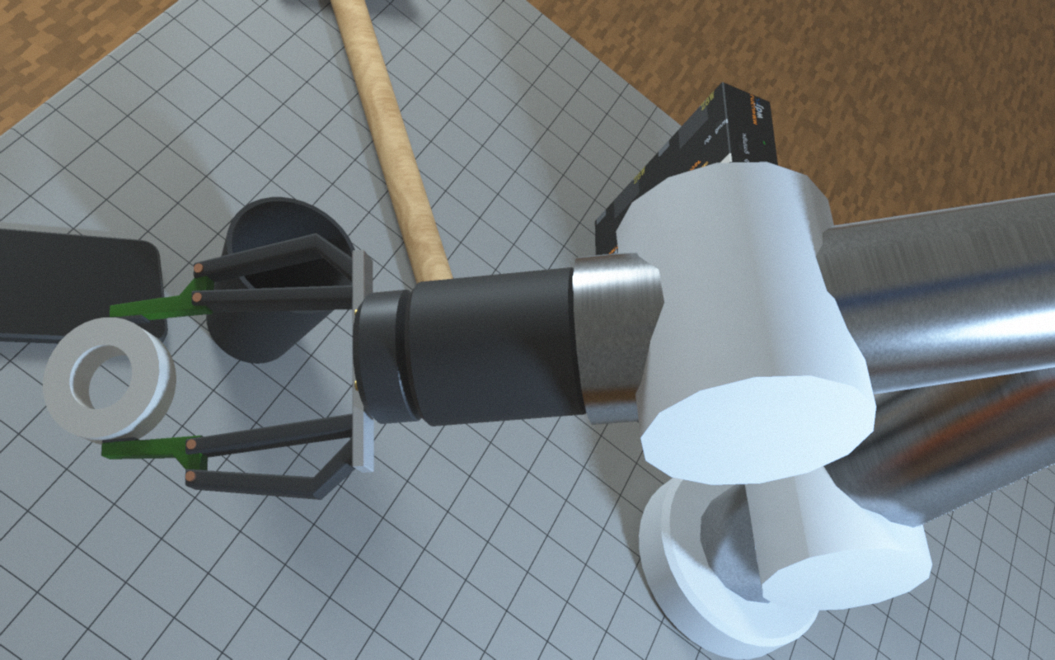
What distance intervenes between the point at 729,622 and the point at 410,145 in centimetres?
39.2

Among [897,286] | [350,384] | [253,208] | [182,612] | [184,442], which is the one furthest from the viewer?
[350,384]

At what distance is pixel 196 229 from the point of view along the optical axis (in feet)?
2.655

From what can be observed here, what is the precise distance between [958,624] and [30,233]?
70.8cm

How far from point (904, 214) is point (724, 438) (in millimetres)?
2130

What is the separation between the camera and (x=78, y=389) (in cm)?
62.0

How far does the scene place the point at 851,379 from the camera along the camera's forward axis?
0.517m

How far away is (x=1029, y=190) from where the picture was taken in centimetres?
283.4

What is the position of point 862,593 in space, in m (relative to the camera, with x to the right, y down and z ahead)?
(0.205, 0.161, 0.779)

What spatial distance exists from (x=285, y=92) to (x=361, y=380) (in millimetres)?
396

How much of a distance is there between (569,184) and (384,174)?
16.9 centimetres

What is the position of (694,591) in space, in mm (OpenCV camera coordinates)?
(106, 166, 809)

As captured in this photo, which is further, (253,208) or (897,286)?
(253,208)

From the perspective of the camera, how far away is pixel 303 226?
766mm

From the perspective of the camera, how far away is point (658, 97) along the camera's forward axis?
2355 mm

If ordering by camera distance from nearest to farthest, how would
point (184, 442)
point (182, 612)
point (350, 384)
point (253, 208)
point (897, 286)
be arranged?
point (897, 286) → point (184, 442) → point (182, 612) → point (253, 208) → point (350, 384)

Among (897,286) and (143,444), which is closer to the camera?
(897,286)

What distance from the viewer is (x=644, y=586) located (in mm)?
837

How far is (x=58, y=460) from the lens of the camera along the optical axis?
69.1 cm

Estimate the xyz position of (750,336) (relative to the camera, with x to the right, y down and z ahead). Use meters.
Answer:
(0.090, 0.002, 0.514)

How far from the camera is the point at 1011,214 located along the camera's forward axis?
1.817 feet

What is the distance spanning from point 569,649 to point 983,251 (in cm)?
37.5

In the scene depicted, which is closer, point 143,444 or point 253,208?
point 143,444
